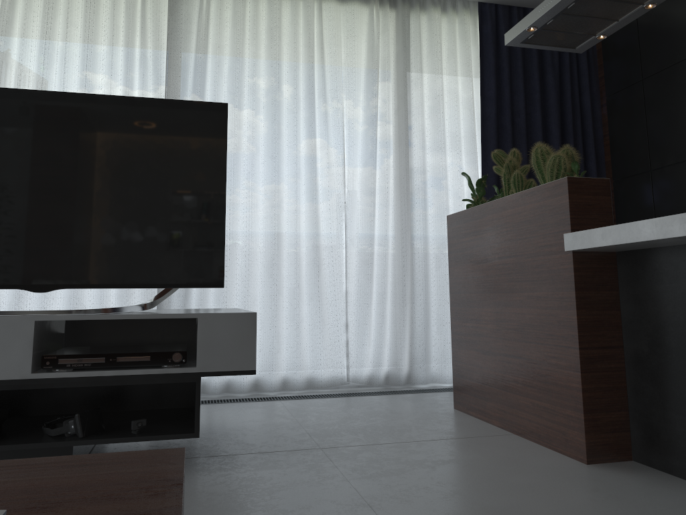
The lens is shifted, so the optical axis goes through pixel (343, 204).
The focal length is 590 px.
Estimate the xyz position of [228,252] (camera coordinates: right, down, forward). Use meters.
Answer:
(-0.67, 0.28, 3.46)

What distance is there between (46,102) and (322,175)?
73.6 inches

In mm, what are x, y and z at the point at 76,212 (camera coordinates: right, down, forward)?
(-936, 27, 2080)

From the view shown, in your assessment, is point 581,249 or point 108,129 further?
point 108,129

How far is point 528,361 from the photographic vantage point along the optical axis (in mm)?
2293

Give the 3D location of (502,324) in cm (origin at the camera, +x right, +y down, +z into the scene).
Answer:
(67, 51, 249)

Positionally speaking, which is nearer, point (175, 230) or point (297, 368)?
point (175, 230)

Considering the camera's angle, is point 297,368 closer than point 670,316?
No

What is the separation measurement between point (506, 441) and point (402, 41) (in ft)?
8.60

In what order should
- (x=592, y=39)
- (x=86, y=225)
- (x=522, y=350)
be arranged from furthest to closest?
(x=592, y=39) > (x=522, y=350) > (x=86, y=225)

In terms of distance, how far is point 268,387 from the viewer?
3.41 meters

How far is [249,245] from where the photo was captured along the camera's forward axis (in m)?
3.52

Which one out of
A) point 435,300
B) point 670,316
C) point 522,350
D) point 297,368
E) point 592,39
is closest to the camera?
point 670,316

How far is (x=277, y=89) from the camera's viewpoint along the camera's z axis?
3669mm

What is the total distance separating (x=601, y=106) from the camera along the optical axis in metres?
4.23

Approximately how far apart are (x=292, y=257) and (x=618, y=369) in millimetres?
2014

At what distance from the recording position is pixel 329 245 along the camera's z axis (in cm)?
366

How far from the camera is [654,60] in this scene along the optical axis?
3748 mm

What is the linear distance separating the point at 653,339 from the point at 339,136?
229 cm

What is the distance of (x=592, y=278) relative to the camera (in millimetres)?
2052

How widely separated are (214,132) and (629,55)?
9.99 ft

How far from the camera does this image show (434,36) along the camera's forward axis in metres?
4.01

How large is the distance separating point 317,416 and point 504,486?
1.20 m
